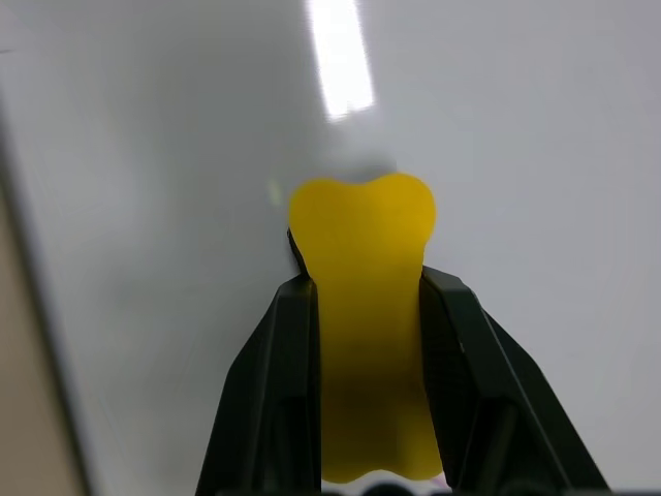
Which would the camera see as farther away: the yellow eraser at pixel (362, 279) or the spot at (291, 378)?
The yellow eraser at pixel (362, 279).
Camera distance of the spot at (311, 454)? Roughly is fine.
0.07 m.
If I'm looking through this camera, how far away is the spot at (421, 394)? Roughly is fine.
0.09 m.
